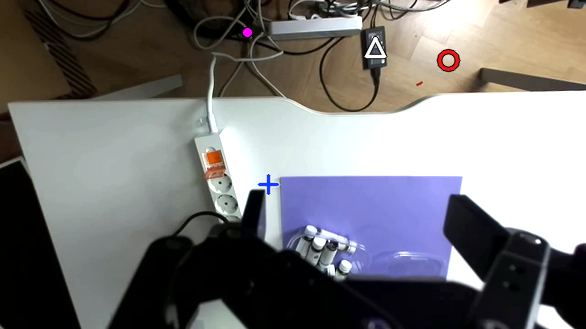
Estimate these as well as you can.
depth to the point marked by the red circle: 1213 millimeters
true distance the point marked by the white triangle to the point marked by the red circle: 283 millimeters
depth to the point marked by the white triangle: 1161 millimeters
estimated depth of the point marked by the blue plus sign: 615 millimeters
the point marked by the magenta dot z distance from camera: 1221 millimeters
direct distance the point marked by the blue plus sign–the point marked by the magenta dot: 810 millimeters
